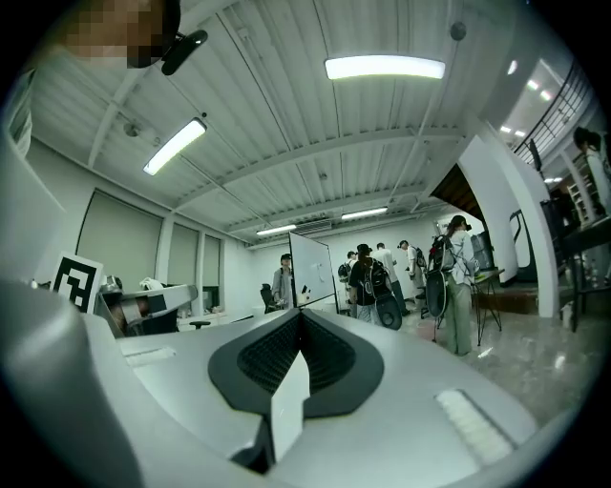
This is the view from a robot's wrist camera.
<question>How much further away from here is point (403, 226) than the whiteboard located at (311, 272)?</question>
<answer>Something like 2.09 metres.</answer>
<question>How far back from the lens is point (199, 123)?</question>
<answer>Approximately 0.94 metres.</answer>
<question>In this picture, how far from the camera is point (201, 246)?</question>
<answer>It's 3.12 metres away.</answer>
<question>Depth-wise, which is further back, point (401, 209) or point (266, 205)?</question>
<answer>Point (401, 209) sits farther back.</answer>
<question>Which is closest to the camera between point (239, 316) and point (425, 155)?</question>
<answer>Point (425, 155) is in front.</answer>
